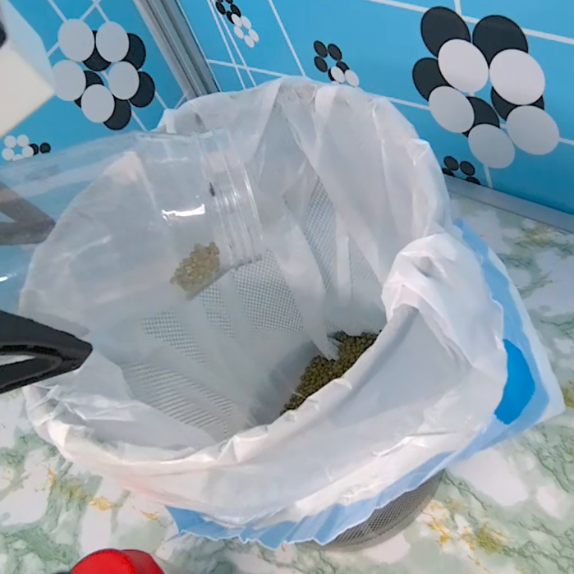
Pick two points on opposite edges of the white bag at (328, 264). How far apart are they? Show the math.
Physical span ~ 21.4 cm
Edges: (204, 514), (403, 116)
Span in the image = sqrt((403 - 204)**2 + (514 - 116)**2) = 445 px
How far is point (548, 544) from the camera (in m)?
0.419
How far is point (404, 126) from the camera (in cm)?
30.0
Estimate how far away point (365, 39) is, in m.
0.590
